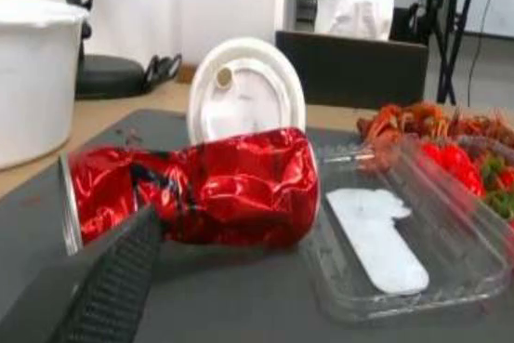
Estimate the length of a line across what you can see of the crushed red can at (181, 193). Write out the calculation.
Physical size ≈ 12.8 cm
Edges: (65, 201), (318, 185)
Size in pixels = sqrt((318 - 65)^2 + (201 - 185)^2) = 254 px
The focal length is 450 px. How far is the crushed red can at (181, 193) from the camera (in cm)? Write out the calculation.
Distance = focal length * physical size / size in pixels = 450 * 12.8 / 254 = 22.7 cm
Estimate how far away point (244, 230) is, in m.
0.251
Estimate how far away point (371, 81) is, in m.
0.664
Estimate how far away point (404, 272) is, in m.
0.257
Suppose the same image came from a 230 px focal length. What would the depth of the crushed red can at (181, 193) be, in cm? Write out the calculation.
Distance = focal length * physical size / size in pixels = 230 * 12.8 / 254 = 11.6 cm
